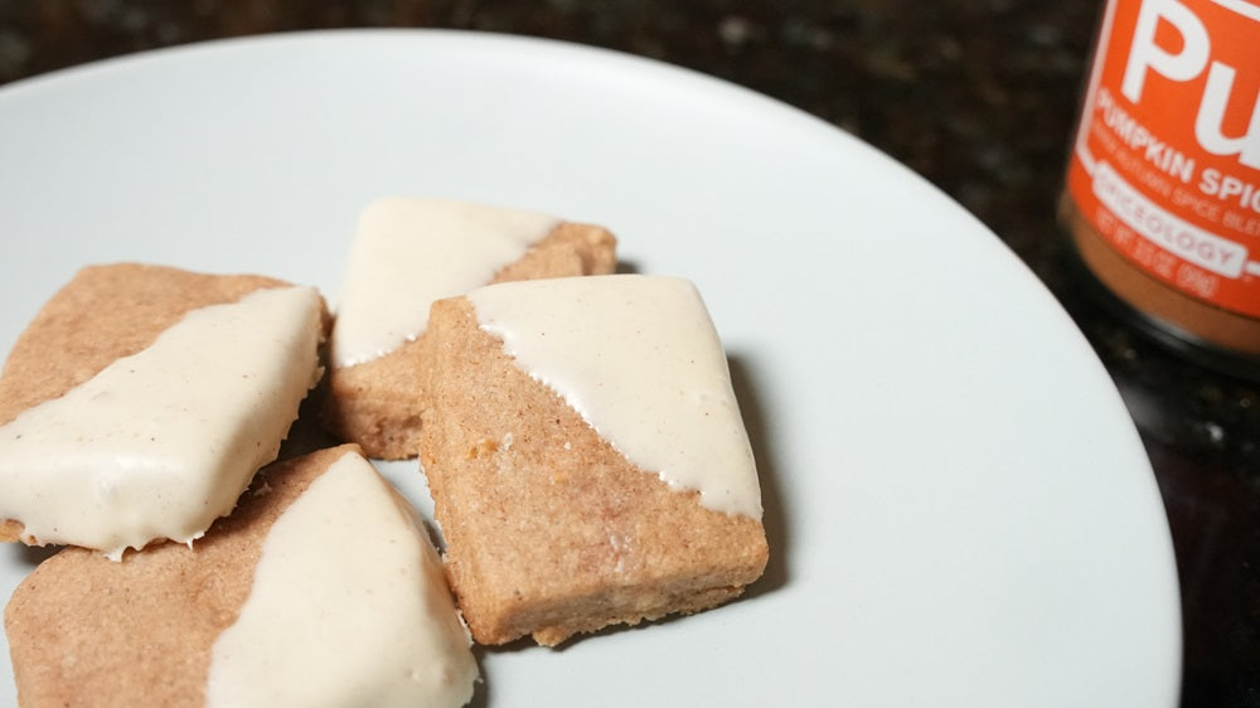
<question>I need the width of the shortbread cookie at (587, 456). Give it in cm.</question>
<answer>5.0</answer>
